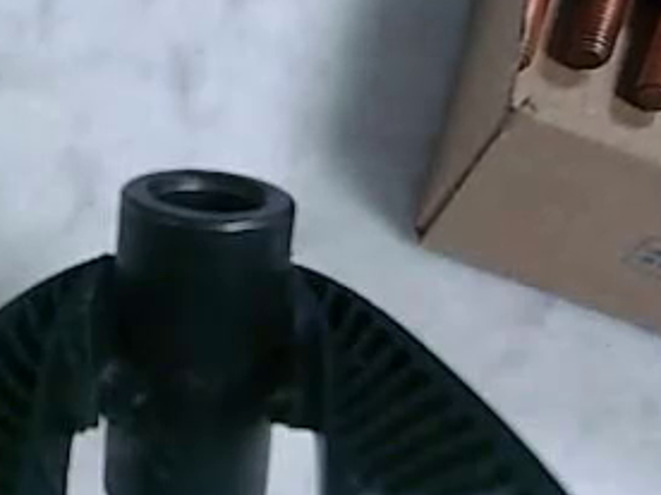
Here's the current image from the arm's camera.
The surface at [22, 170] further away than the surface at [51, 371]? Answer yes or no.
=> Yes.
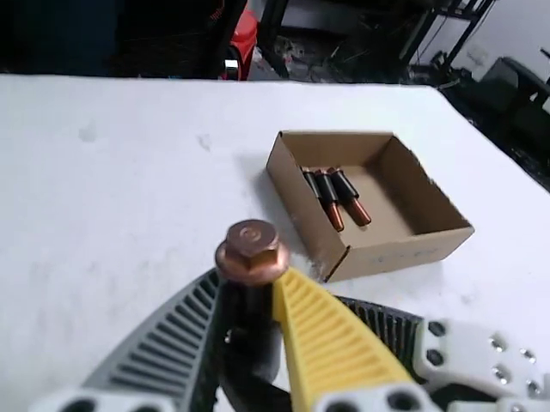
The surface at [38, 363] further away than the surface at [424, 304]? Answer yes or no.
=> No.
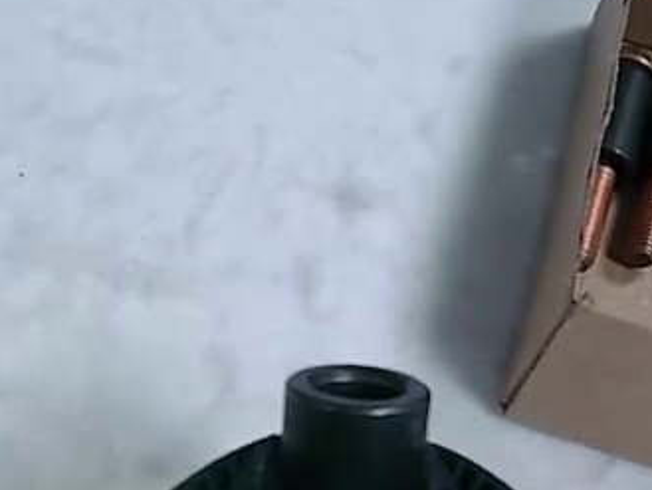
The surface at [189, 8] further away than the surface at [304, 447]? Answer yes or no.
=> Yes.
